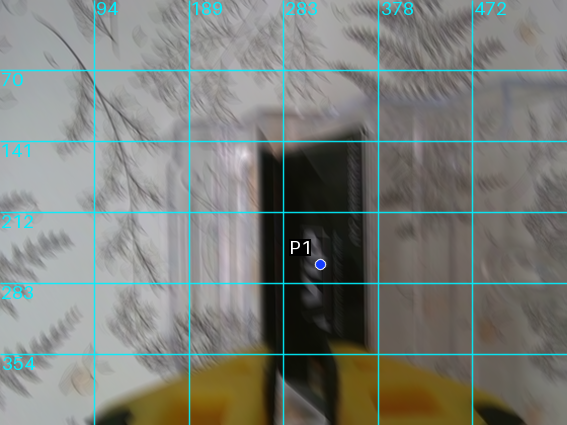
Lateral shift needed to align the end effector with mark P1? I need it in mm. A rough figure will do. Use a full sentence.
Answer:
Centering the tool tip on mark P1 calls for a sideways translation of 6 mm right.
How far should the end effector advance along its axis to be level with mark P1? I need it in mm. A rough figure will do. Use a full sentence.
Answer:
Looking down the gripper's axis, the fingertips are behind mark P1 by 32 mm.
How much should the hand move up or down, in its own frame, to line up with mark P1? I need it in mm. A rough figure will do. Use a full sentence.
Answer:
Seen from the wrist camera, mark P1 sits off the gripper axis vertically, at 7 mm up.
